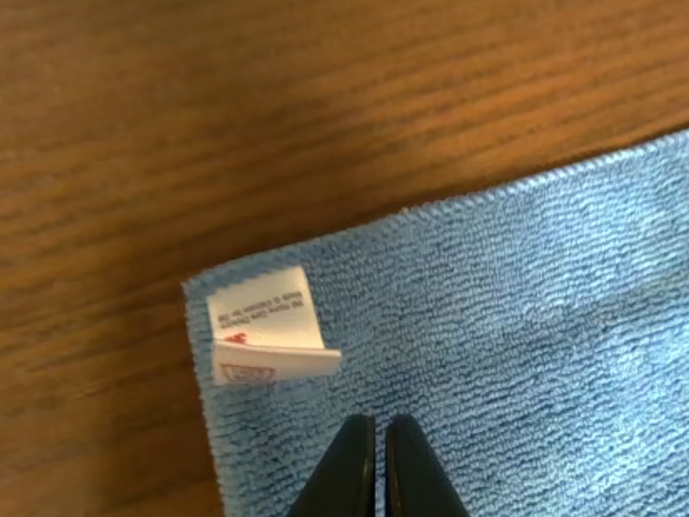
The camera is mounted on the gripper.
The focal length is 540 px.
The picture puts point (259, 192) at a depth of 130 millimetres.
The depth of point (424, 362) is 122 millimetres.
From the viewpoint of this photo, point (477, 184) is 136 millimetres away.
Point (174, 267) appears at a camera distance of 126 millimetres.
